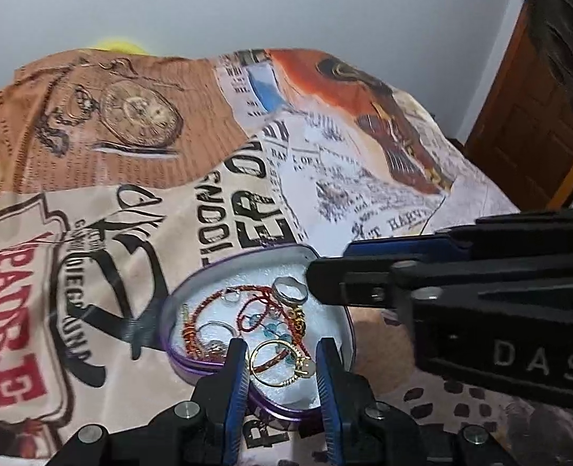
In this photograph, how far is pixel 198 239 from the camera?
225 mm

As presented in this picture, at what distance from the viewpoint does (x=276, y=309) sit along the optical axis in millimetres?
173

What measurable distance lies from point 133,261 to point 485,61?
2.265 m

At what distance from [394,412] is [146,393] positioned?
0.134 metres

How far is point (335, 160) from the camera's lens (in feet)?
1.166

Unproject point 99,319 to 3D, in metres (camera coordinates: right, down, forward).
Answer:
(-0.109, 0.048, 0.162)

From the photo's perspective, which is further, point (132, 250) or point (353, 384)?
point (132, 250)

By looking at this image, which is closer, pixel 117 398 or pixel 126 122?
pixel 117 398

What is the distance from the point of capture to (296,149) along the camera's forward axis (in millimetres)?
344

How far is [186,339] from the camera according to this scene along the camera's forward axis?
152 millimetres

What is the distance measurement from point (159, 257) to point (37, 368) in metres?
0.108

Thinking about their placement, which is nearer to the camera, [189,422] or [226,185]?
[189,422]

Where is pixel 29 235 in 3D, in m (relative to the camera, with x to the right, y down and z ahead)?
(-0.284, -0.006, 0.276)

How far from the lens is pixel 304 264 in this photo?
192mm

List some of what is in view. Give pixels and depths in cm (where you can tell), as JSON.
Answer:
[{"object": "purple heart-shaped tin", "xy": [184, 350], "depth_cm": 14.7}, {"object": "bedspread", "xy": [114, 254], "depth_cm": 19.8}, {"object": "gold ring", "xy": [278, 361]}, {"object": "wooden door", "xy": [526, 138], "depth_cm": 149.2}]

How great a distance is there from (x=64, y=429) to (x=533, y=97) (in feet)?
7.251

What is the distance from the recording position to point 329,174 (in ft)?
1.067

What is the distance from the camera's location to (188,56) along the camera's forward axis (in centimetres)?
111.0
